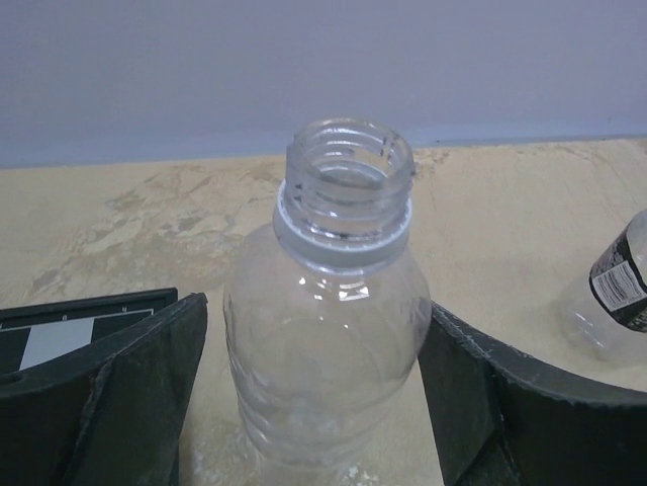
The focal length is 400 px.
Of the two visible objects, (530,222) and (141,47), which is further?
(530,222)

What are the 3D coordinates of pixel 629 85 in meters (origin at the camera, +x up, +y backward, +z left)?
(0.215, -0.524, -0.402)

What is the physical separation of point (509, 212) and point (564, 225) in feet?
0.187

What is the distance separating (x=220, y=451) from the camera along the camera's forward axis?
0.739 feet

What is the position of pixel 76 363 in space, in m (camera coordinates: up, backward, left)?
(-0.026, -0.086, 0.056)

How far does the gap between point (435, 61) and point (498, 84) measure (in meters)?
0.098

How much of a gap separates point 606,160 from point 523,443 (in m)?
0.549

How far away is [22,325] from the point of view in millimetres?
243

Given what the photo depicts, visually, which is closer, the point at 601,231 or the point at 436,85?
the point at 601,231

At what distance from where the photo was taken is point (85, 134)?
399 millimetres

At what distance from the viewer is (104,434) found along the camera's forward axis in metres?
0.083

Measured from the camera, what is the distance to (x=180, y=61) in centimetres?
37.3

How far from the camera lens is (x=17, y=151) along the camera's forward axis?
389 mm

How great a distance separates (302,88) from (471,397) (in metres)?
0.391

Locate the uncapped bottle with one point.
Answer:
(330, 344)

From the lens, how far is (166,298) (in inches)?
10.48

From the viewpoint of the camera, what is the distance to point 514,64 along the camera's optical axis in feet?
1.512

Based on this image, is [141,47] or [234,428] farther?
[141,47]
